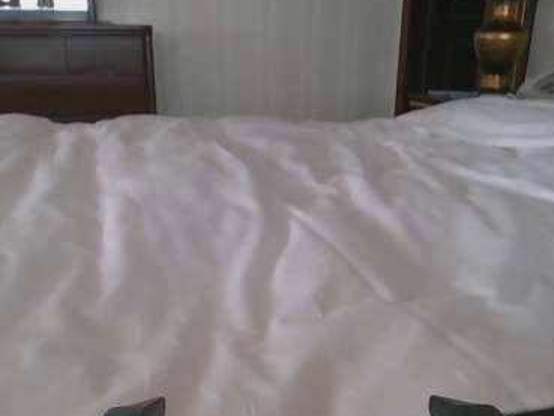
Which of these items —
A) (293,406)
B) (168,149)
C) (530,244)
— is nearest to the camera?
(293,406)

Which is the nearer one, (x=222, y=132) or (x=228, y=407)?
(x=228, y=407)

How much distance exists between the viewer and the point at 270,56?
3559mm

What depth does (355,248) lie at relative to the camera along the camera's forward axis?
0.574m

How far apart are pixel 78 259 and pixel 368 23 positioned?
340.0 centimetres

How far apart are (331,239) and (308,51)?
10.385 ft

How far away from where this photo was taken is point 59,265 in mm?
533

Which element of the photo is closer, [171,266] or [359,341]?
[359,341]

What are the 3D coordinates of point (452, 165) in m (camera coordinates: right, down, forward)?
(0.303, -0.071, 1.043)

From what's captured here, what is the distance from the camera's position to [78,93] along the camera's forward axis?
2835 millimetres

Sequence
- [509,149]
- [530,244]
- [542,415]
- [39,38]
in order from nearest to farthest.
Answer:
[542,415], [530,244], [509,149], [39,38]

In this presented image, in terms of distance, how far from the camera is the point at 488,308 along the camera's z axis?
0.458 meters

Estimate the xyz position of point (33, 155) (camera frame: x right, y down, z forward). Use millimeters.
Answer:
(-418, -90, 1025)

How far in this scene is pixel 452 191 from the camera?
31.97 inches

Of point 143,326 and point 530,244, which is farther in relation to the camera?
point 530,244

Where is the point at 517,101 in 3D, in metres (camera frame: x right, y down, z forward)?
(0.597, -0.262, 1.518)

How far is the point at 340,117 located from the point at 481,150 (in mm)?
2625

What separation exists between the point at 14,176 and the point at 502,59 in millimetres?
2213

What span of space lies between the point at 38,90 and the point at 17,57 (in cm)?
16.1

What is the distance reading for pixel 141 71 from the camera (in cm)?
290.6

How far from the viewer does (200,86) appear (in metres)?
3.490

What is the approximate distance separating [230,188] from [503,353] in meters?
0.469

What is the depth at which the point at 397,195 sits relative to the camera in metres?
0.766
